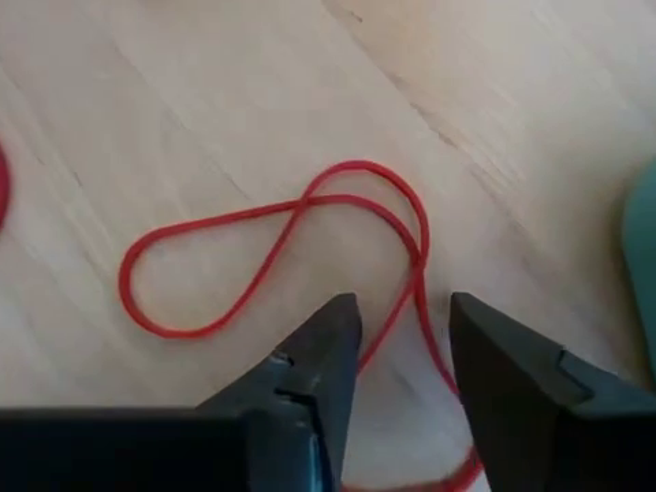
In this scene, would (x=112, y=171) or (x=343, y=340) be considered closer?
(x=343, y=340)

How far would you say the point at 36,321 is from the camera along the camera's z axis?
11.8cm

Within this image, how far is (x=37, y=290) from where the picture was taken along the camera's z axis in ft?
0.389

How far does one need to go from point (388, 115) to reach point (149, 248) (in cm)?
7.3

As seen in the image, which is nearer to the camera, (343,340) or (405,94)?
(343,340)

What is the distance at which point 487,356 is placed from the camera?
0.257 ft

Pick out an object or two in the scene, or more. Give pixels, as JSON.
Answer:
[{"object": "twisted red band", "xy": [282, 241]}]

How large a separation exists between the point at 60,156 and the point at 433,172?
9.9 cm

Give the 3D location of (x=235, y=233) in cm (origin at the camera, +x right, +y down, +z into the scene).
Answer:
(-2.4, -0.3, 12.0)

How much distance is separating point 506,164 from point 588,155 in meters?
0.025

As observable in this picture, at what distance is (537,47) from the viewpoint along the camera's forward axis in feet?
0.407

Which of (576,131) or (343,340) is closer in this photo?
(343,340)

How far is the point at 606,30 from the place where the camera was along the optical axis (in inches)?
4.91

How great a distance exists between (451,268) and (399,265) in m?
0.015

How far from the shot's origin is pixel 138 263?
0.119 m

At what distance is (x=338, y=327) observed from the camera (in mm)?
85

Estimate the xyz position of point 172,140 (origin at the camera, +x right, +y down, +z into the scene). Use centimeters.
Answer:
(-4.1, -2.8, 12.1)

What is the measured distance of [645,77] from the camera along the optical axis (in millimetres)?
124
